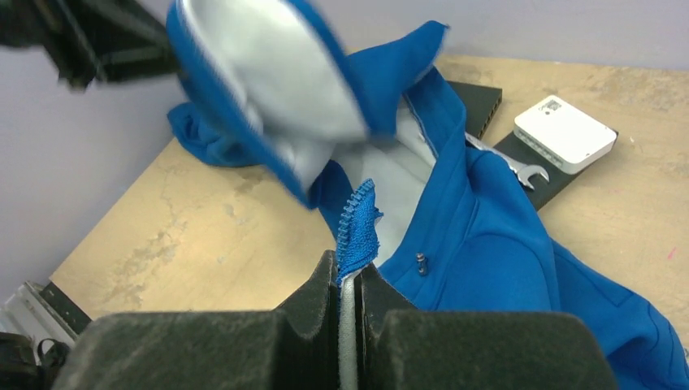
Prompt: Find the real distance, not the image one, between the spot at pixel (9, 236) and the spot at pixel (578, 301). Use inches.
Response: 34.8 in

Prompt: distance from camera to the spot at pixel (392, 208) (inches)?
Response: 18.9 in

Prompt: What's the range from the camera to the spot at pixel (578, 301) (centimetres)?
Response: 35.0 cm

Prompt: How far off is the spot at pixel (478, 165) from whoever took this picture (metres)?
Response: 0.431 m

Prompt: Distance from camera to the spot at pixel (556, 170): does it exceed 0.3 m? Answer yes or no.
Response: yes

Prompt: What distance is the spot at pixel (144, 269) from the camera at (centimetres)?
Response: 59.8 cm

